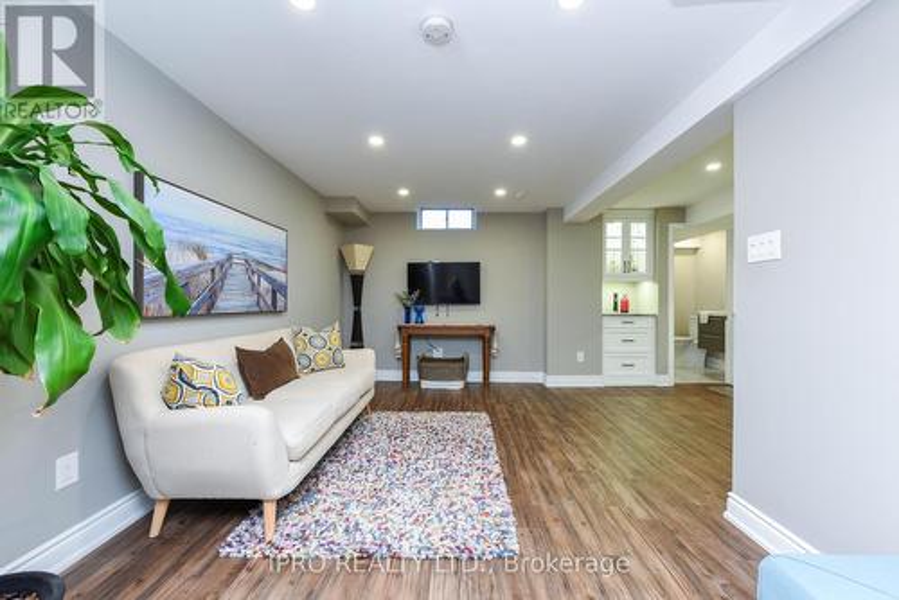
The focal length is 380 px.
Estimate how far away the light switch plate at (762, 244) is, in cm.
174.6
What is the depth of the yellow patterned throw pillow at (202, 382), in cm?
181.0
